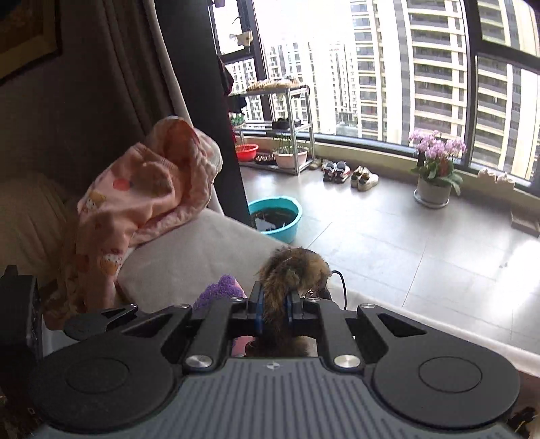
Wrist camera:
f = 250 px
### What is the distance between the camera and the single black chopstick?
This photo doesn't show any single black chopstick.

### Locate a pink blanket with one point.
x=142, y=189

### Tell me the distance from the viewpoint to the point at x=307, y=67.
Roughly 1.98 m.

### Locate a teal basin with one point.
x=275, y=217

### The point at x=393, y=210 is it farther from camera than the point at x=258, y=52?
No

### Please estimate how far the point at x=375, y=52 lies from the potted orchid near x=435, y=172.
It's about 1.08 m.

